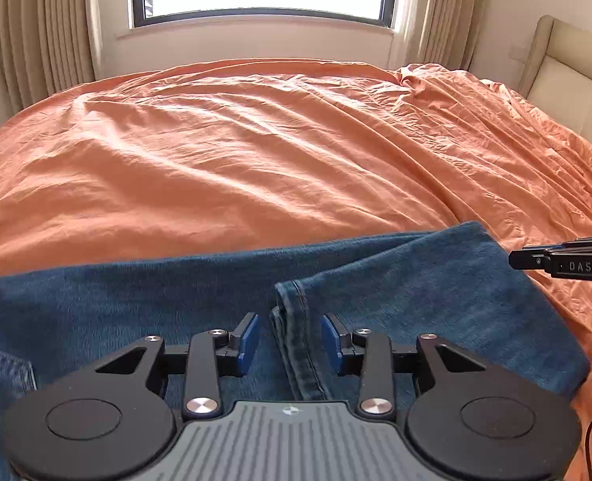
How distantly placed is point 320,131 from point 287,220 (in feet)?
0.641

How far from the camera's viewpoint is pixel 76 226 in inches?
9.03

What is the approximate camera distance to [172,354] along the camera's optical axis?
8.8 centimetres

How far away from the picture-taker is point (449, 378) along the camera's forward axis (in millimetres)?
65

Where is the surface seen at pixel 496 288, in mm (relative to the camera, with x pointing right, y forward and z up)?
(185, 225, -42)

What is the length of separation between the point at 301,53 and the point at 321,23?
21.4 cm

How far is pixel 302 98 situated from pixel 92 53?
1181mm

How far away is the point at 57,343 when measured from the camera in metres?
0.132

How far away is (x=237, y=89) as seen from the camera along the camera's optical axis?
19.75 inches

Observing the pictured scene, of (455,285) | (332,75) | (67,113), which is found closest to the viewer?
(455,285)

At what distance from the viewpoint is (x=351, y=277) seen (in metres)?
0.209

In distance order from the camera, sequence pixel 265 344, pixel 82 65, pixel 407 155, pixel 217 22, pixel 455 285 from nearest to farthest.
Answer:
pixel 265 344
pixel 455 285
pixel 407 155
pixel 82 65
pixel 217 22

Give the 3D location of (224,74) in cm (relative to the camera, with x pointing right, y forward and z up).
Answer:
(-16.0, 59.5, 38.3)

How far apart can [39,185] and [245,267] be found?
29.5 cm

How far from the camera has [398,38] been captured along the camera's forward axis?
131.7cm

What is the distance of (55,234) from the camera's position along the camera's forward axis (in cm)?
21.7

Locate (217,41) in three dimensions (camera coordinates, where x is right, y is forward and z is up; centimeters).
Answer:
(-37.7, 117.6, 98.1)

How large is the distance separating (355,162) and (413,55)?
1.439 metres

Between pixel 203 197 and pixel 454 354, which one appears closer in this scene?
pixel 454 354

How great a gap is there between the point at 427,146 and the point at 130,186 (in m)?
0.417

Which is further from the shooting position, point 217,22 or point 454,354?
point 217,22

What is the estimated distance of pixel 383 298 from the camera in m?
0.209

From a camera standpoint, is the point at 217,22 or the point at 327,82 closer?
the point at 327,82
